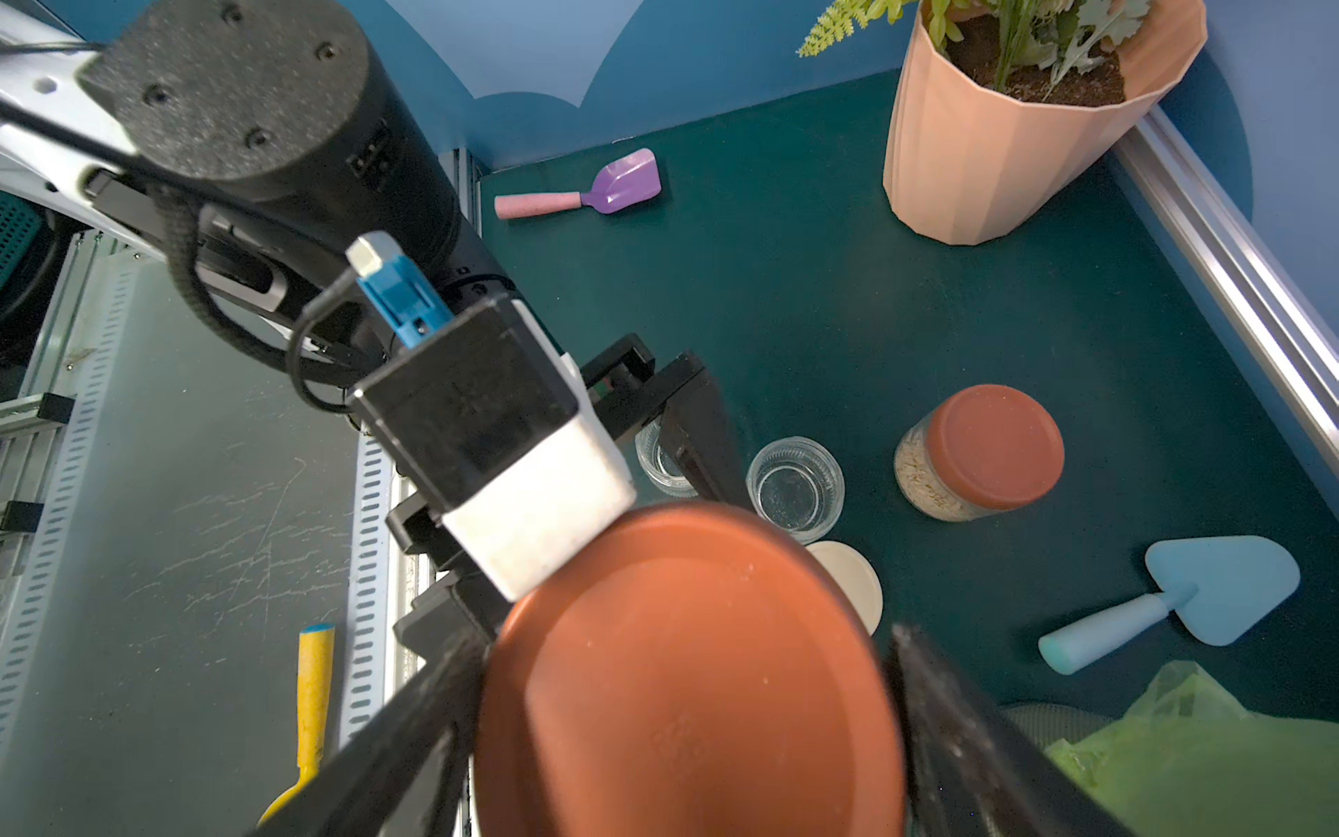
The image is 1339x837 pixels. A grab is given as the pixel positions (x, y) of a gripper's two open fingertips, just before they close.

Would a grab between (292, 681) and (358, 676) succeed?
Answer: Yes

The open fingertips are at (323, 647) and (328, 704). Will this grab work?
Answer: No

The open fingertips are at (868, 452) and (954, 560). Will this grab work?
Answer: No

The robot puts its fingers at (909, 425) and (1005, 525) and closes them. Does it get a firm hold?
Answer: Yes

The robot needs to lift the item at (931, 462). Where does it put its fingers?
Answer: [[925, 410], [1015, 513]]

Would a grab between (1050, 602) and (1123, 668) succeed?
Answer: Yes

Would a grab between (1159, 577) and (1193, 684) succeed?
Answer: No

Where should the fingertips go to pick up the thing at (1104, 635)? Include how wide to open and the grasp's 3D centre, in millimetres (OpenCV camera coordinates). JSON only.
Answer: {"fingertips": [[1086, 596], [1124, 658]], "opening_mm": 44, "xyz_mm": [346, 176, 374]}

